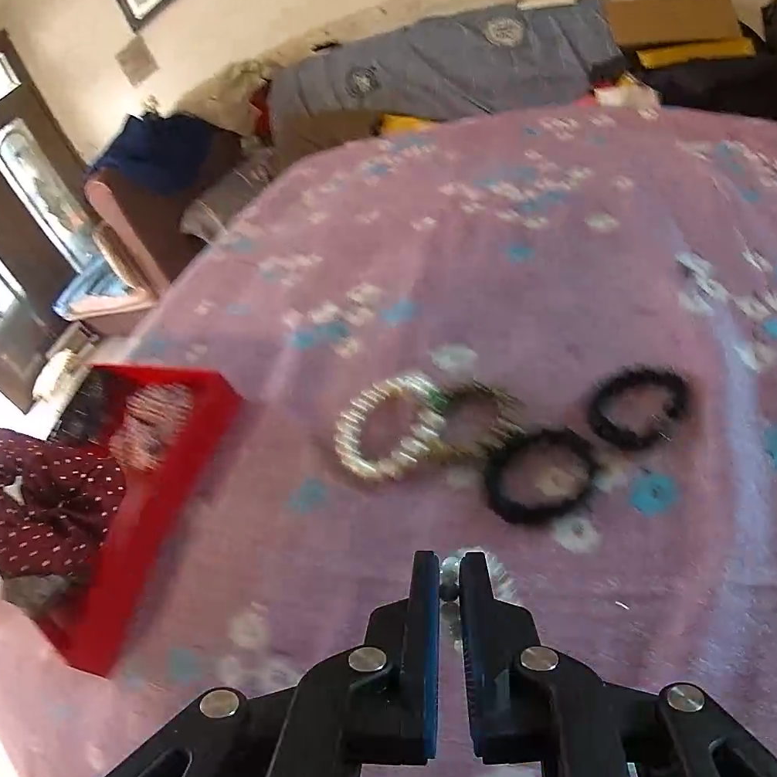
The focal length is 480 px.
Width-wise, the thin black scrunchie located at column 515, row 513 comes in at 5.8 cm.
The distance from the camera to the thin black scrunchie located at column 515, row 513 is 22.3 cm.
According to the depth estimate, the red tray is 22.1 cm from the camera.
